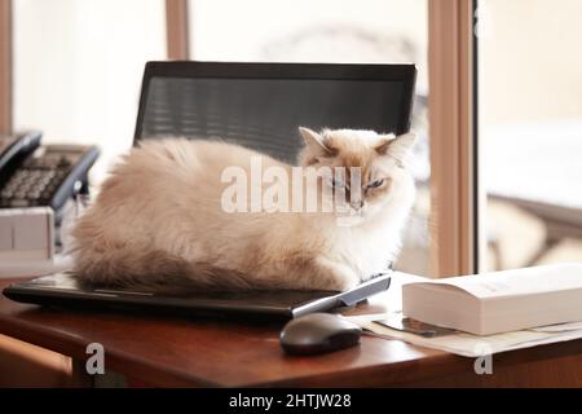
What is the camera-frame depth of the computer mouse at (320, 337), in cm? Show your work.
Opposite edges: (279, 343), (359, 327)
True size across the line of sight ≈ 8.7 cm
Apparent size = sqrt((359 - 279)^2 + (343 - 327)^2) = 82 px
Focal length ≈ 1430 px
Depth = focal length * true size / apparent size = 1430 * 8.7 / 82 = 151.7 cm
